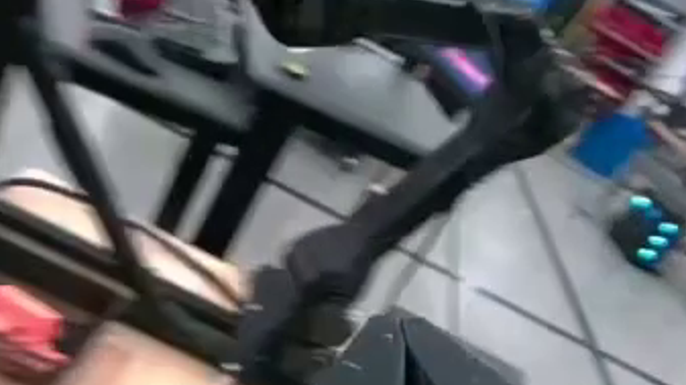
**Using depth, how far is the spot at 74,33 from the spot at 573,306?**
About 3.3 m, straight-line.

**The spot at 456,239 or the spot at 516,182: which one is farther away from the camera?**
The spot at 516,182 sits farther back.

**Would you say the spot at 646,98 sits under 12 m away from the camera? Answer yes or no.**
yes

**In three-dimensional space, how far apart are the spot at 516,182 and the spot at 456,239?**
The distance is about 1.6 m.

**Depth check: which is nearer the camera, the spot at 573,306 or the spot at 556,200?**
The spot at 573,306, it seems.

**The spot at 646,98 from the spot at 556,200, distance?**
About 1.2 m.

**Quick one: depth of the spot at 74,33?**
1.0 m or so.

